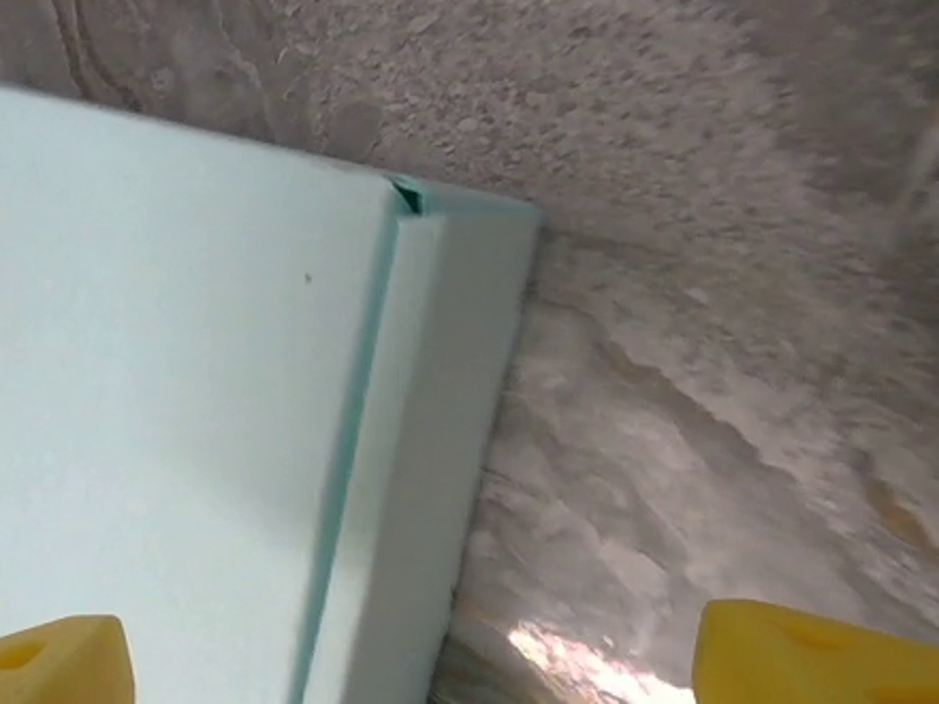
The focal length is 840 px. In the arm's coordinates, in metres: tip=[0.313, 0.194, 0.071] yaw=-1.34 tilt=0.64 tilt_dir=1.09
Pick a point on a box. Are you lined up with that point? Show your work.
Box: at (82, 372)
Spot straight below the gripper: (573, 521)
Offset right in the image ≈ -0.069 m
Offset up in the image ≈ 0.027 m
Image right, in the arm's axes = (cos(yaw), sin(yaw)) = (cos(-1.34), sin(-1.34)) = (0.229, -0.973)
Image up, in the arm's axes = (-sin(yaw), cos(yaw)) = (0.973, 0.229)
Move = offset right · image right + offset up · image up = -0.069 · (0.229, -0.973) + 0.027 · (0.973, 0.229) = (0.010, 0.073) m
New position = tip + move = (0.313, 0.194) + (0.010, 0.073) = (0.323, 0.267) m
Distance to move = √(0.010² + 0.073²) = 0.074 m
Lined up (within 0.02 m)? 0.074 ≥ 0.02, so no
